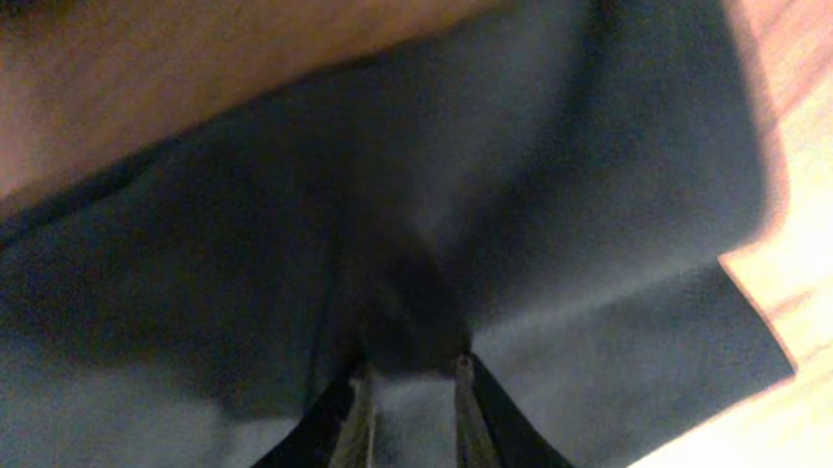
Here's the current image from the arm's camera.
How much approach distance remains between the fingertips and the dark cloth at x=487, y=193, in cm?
1.0 cm
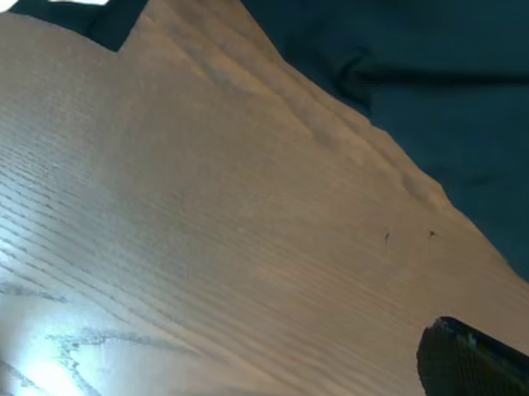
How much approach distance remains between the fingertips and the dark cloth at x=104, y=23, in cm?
23.2 cm
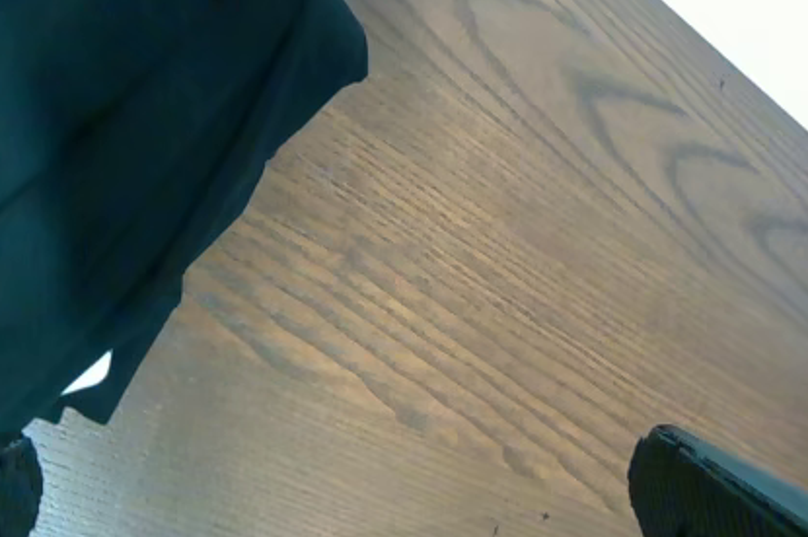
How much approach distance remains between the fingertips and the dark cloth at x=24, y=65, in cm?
12.9 cm
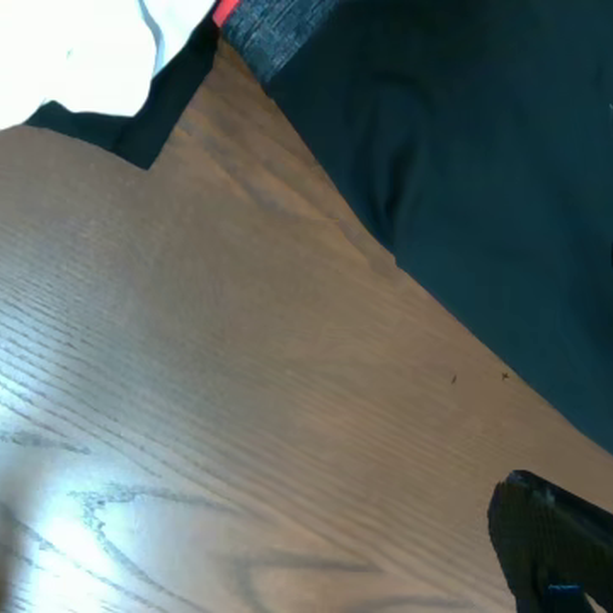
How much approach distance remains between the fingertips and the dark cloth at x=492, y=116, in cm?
29.2 cm
